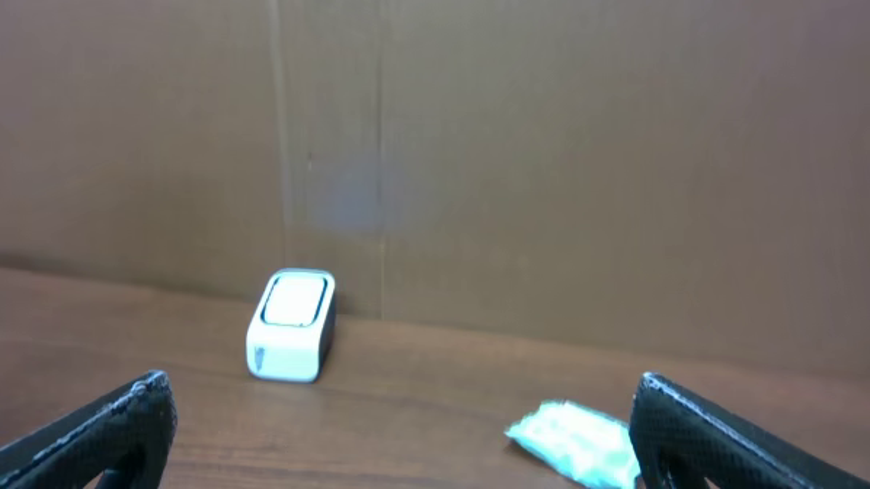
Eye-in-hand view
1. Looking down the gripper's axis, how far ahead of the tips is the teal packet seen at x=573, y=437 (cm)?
26.1 cm
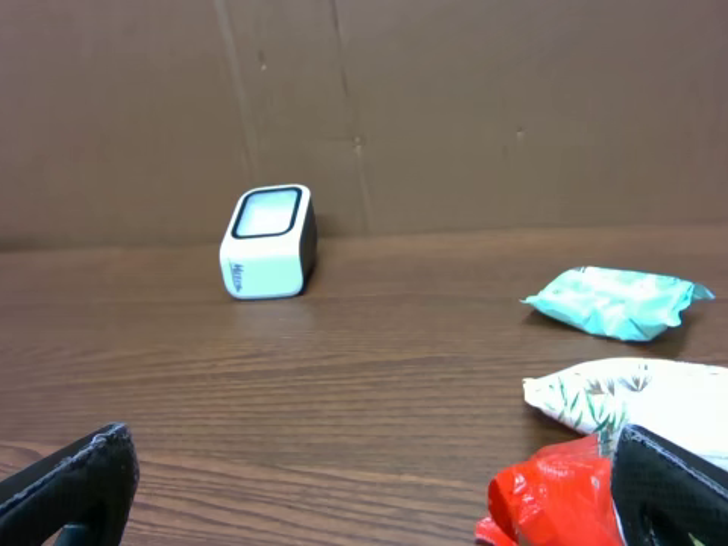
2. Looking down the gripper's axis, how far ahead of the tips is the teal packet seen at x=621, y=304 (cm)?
27.8 cm
